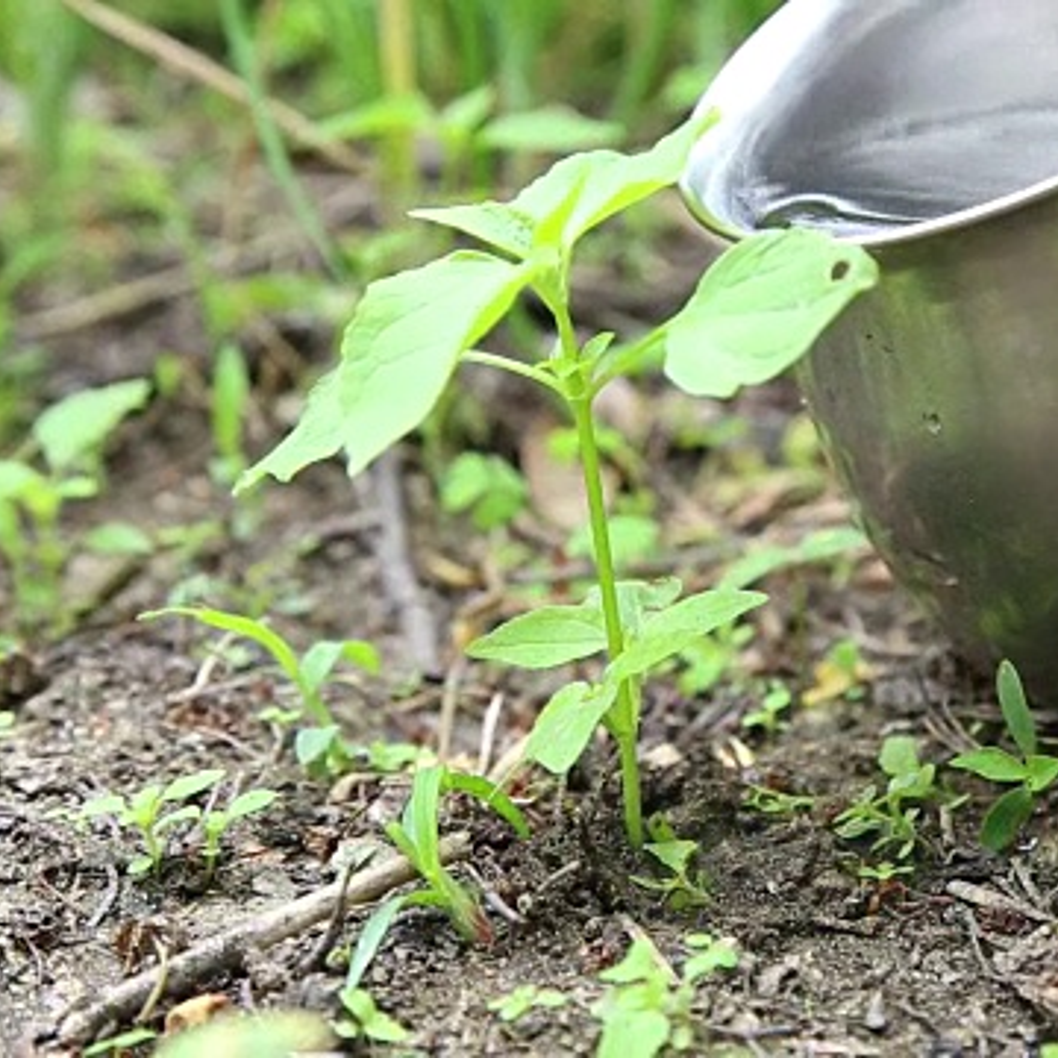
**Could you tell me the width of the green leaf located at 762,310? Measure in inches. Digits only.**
0.5

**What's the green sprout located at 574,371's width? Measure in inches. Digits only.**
2.5

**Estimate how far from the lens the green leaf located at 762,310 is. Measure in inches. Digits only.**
14.3

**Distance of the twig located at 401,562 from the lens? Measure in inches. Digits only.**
21.0

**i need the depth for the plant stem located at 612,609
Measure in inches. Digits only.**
15.5

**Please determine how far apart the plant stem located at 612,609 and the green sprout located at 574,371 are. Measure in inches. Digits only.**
1.1

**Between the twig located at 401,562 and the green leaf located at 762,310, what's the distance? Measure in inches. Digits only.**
7.1

